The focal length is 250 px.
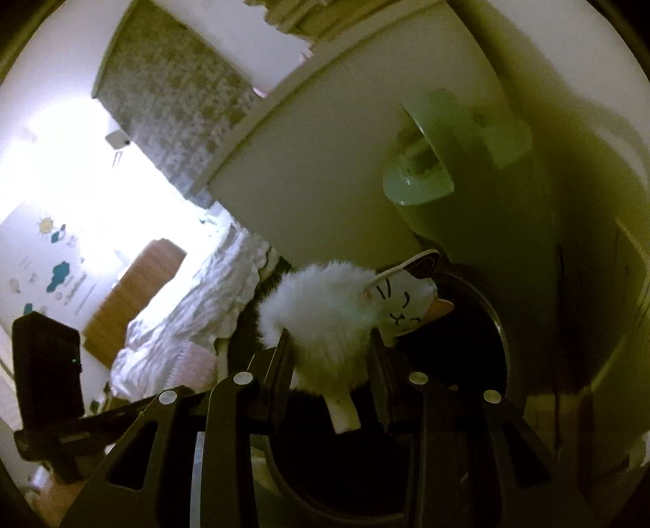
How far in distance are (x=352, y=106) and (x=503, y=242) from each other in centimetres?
27.3

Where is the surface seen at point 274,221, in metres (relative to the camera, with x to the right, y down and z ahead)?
(-0.107, -0.100, 0.496)

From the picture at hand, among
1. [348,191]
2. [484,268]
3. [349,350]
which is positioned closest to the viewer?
[349,350]

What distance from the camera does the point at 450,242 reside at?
20.3cm

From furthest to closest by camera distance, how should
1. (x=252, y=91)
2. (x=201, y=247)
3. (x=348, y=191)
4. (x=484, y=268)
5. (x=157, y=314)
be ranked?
(x=201, y=247) > (x=157, y=314) > (x=252, y=91) > (x=348, y=191) > (x=484, y=268)

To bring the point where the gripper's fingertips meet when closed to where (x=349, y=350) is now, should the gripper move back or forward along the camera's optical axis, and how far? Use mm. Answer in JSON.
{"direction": "back", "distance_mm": 32}

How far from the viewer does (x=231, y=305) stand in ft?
2.47

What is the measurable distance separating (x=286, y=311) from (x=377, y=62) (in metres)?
0.34

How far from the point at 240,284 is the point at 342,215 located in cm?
50.0

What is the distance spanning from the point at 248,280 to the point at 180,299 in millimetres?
1129

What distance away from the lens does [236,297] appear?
0.77 meters

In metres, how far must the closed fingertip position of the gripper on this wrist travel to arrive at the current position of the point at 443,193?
0.14

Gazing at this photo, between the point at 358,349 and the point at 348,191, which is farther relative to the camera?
the point at 348,191

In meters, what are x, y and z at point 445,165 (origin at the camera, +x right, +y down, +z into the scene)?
(0.083, -0.074, 0.152)

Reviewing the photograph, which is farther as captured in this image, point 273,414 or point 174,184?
point 174,184

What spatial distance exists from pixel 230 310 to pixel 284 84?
25.44 inches

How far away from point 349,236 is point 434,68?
0.34m

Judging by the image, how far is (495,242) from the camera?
0.598 ft

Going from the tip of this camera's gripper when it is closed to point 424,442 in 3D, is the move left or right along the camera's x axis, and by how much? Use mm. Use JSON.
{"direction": "right", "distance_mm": 22}

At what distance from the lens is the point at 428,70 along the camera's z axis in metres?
0.24

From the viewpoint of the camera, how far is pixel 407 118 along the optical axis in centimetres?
30.0

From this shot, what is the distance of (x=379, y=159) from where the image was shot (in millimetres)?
357

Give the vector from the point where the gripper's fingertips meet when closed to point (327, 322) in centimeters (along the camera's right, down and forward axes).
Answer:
(-0.1, -1.6, -3.0)

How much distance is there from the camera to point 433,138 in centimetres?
14.6

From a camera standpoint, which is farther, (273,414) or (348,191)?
(348,191)

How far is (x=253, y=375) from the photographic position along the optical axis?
7.5cm

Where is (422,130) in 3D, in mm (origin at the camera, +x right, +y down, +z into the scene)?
(67, -100, 149)
